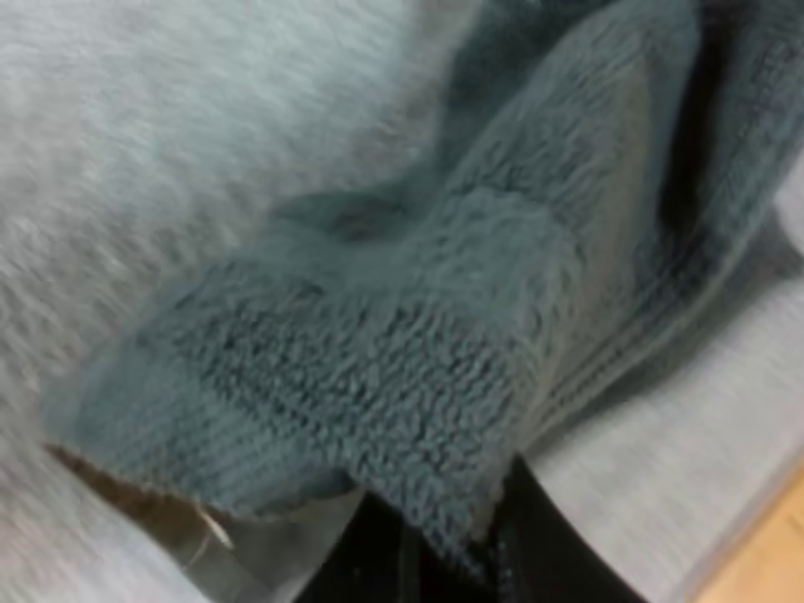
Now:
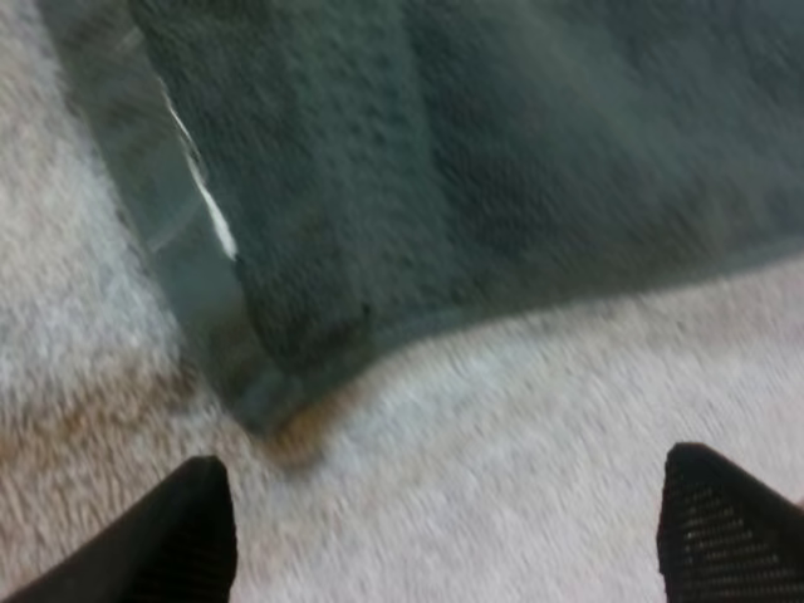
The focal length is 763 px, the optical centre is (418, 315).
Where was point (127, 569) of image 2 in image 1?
on the gripper
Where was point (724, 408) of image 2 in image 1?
[646, 450]
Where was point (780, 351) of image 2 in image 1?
[692, 387]
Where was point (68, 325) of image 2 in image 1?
[118, 556]
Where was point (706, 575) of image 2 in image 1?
on the gripper
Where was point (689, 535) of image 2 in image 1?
on the gripper
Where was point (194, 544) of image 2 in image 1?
on the gripper
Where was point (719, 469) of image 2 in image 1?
on the gripper
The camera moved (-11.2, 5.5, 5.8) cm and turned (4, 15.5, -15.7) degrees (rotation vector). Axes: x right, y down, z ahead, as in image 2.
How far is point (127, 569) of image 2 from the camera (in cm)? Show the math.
Same point in image 1: it moves with the camera, so can't triangulate
Estimated depth ~ 7.1 cm
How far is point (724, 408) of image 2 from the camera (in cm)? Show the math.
Same point in image 1: (646, 450)
Lens distortion: small
Without the rotation = (646, 450) rotated by (-4, -15.5, 15.7) degrees = (387, 528)
Shift in x = 387 - 724 = -337 px
Pixels from centre = 387 - 418 = -31 px
Depth = (focal length * move right - pixels from centre * move ahead) / shift = (763 * (-11.2) - (-31) * 5.8) / (-337) = (-8545.6 - (-179.8)) / (-337) = -8365.8 / (-337) = 24.8 cm
